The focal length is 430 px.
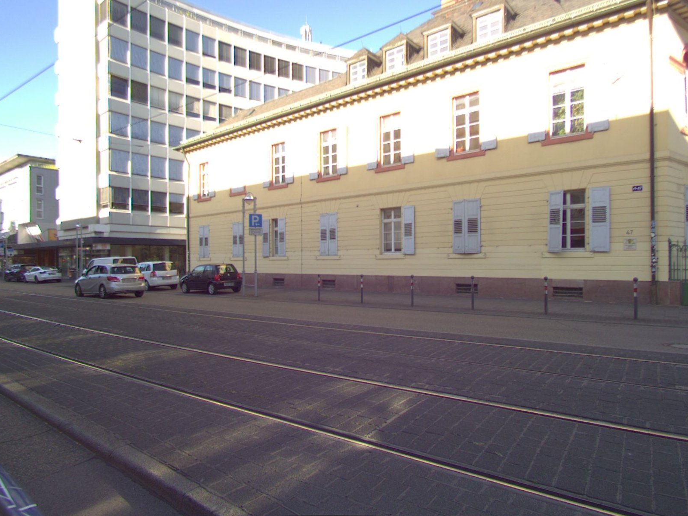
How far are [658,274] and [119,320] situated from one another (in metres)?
15.3

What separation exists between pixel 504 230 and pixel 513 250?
2.56 feet

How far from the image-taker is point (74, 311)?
12.9 meters

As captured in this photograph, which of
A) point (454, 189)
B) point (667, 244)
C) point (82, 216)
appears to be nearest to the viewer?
point (667, 244)

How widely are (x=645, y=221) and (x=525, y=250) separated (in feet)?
11.6

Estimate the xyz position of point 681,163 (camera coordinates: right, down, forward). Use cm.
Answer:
(1040, -284, 1349)

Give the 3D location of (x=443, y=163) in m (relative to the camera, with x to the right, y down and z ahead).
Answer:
(3.97, -3.68, 17.26)

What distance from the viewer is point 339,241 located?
20514 millimetres

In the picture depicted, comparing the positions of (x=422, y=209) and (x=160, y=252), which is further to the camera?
(x=160, y=252)

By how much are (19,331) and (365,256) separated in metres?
13.3

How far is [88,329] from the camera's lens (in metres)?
9.39

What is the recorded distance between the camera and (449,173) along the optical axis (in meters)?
17.1

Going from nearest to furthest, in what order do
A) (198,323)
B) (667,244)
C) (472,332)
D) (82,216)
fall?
(472,332), (198,323), (667,244), (82,216)

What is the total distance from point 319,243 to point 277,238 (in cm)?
373

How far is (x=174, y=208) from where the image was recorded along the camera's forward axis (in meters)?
46.5

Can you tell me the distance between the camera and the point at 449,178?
17.1 m

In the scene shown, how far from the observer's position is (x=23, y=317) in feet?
38.0

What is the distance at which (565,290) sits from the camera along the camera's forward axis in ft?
47.9

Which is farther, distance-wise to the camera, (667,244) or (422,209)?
(422,209)

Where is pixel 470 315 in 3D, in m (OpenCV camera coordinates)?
(3.51, 1.55, 12.04)

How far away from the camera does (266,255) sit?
931 inches

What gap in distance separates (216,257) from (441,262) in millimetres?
15049

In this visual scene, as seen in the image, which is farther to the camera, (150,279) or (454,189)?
(150,279)
